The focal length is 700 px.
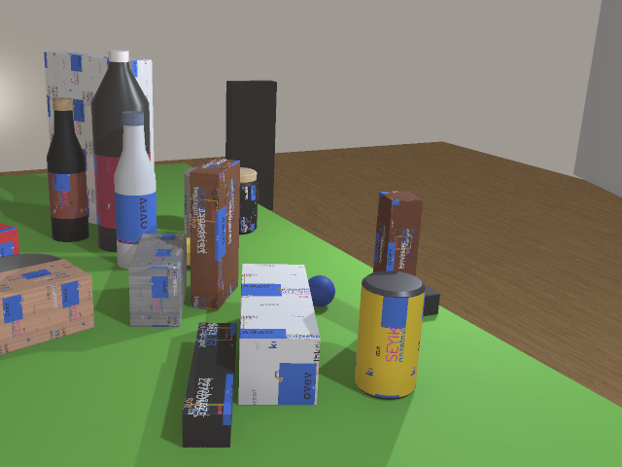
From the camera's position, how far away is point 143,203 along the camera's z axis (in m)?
1.03

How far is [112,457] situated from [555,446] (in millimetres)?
412

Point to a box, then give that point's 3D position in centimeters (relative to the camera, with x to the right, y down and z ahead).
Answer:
[277, 337], at (-3.3, 10.2, 69.6)

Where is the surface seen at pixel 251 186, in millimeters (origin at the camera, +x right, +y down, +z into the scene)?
(-104, -82, 1219)

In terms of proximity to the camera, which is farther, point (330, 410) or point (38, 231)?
point (38, 231)

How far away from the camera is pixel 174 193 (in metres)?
1.49

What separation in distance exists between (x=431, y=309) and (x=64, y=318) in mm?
468

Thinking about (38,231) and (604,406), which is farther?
(38,231)

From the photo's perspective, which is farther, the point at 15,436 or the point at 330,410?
the point at 330,410

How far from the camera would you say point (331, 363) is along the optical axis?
2.649 feet

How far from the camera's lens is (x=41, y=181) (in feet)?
5.03

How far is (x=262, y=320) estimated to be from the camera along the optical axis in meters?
0.73

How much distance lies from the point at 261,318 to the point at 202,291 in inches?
8.31

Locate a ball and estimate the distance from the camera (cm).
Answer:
[321, 290], 93.4 cm

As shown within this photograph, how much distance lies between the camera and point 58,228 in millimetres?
1156

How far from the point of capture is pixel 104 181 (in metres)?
1.09

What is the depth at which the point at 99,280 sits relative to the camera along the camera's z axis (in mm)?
1010

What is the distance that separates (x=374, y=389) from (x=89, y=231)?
0.69 metres

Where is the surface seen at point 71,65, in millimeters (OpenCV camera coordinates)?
(-407, -285, 1193)
